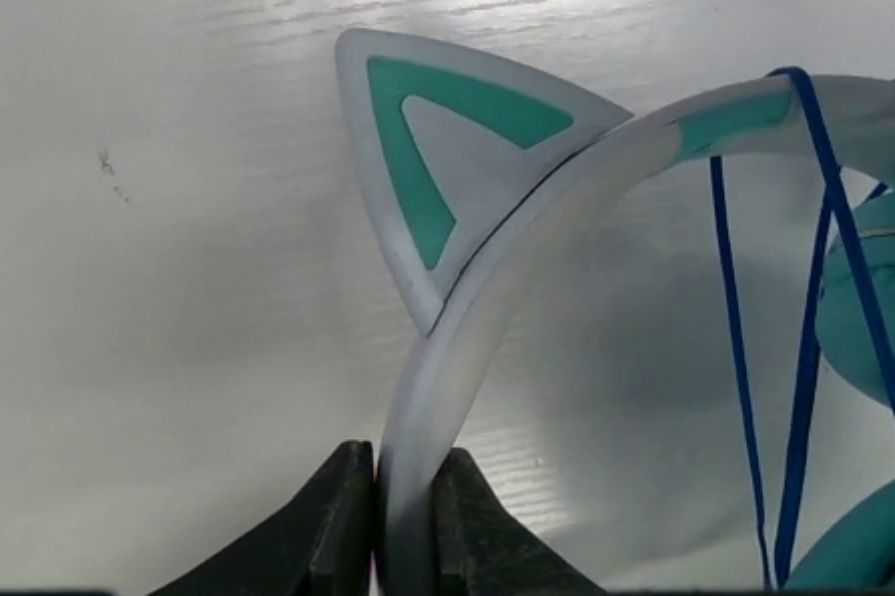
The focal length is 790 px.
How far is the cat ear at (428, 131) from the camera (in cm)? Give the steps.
Actual size ~ 3.5 cm
Edge pixels: (337, 45), (513, 210)
Apparent size = sqrt((513 - 337)**2 + (210 - 45)**2) = 241 px
Distance from the camera = focal length * actual size / apparent size = 790 * 3.5 / 241 = 11.5 cm
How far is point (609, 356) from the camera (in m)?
0.226
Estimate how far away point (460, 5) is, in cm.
20.4
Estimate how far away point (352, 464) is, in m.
0.130
